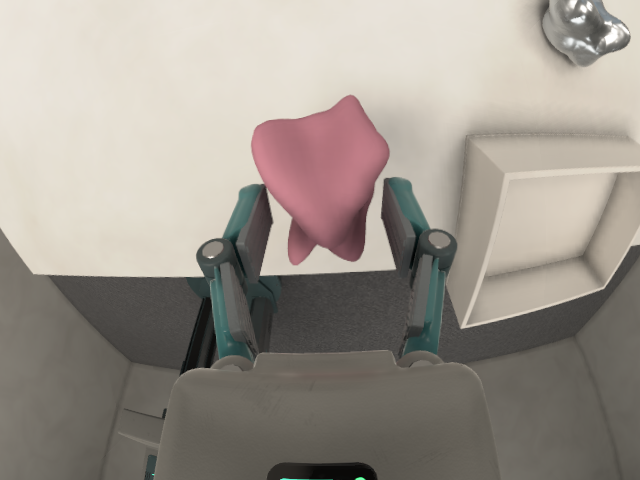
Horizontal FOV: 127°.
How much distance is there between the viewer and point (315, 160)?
12.0 cm

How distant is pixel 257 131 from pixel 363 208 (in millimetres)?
68

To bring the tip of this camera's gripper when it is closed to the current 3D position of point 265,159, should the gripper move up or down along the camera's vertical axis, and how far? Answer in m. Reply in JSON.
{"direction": "up", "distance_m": 0.019}

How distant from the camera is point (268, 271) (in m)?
0.426

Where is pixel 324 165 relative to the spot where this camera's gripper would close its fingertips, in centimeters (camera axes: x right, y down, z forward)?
(-0.1, -1.9, -1.7)

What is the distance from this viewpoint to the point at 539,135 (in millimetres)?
257

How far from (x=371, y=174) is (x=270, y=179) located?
4.1cm

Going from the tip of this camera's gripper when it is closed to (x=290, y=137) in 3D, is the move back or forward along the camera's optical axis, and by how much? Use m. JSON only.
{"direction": "back", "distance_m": 0.019}

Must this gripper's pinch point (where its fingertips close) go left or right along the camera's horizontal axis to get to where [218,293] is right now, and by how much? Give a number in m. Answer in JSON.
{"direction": "left", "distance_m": 0.036}

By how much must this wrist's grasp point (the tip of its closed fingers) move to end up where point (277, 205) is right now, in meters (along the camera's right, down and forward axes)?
(-0.054, -0.030, 0.210)

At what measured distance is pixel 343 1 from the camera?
19.4 cm

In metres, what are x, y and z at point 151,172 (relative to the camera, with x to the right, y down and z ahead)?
(-0.209, -0.084, 0.309)

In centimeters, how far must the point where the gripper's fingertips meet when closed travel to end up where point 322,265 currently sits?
28.5

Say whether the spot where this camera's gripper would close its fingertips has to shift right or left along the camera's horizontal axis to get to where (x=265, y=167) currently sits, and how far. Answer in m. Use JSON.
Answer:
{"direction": "left", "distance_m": 0.024}

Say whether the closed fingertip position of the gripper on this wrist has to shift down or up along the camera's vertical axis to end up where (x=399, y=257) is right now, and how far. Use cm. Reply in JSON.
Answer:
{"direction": "down", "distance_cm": 1.9}

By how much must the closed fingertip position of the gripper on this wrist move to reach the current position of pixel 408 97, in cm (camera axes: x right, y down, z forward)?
(8.6, -13.0, 12.0)

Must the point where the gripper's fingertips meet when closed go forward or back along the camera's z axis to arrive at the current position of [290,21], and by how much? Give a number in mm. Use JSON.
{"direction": "forward", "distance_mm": 72}

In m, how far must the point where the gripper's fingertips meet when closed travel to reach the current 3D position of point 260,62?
0.193

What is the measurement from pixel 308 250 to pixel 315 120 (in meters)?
0.072

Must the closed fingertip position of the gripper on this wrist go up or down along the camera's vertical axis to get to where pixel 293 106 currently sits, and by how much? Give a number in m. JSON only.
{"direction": "up", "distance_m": 0.120}
